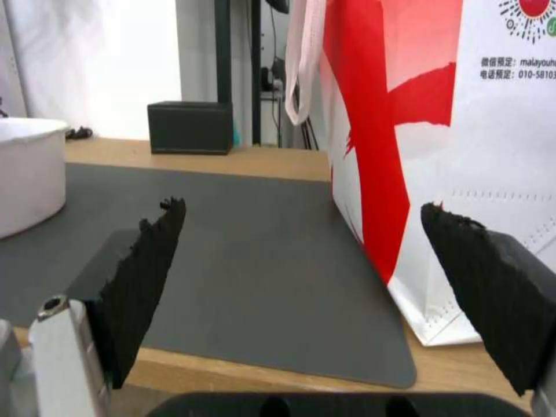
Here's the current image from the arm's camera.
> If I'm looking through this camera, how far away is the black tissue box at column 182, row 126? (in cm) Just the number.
72.3
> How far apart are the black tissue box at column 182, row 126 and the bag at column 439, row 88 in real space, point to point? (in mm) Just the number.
646
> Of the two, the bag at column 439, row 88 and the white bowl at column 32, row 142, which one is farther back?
white bowl
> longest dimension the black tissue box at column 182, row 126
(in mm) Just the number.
213
